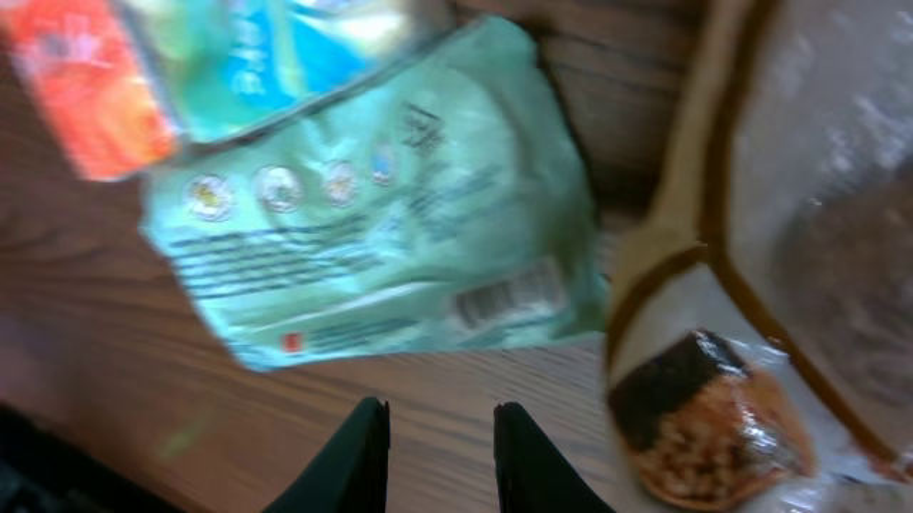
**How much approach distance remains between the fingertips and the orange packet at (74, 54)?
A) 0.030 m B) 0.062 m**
B) 0.062 m

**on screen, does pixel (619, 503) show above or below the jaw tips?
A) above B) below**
B) below

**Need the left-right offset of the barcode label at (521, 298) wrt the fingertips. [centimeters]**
Right 1.7 cm

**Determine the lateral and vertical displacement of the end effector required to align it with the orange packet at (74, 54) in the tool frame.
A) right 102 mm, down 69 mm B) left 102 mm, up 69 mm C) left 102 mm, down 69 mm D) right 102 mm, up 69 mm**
B) left 102 mm, up 69 mm

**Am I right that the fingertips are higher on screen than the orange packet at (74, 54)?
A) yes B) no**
B) no

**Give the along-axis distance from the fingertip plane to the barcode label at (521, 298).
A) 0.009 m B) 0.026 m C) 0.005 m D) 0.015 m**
B) 0.026 m

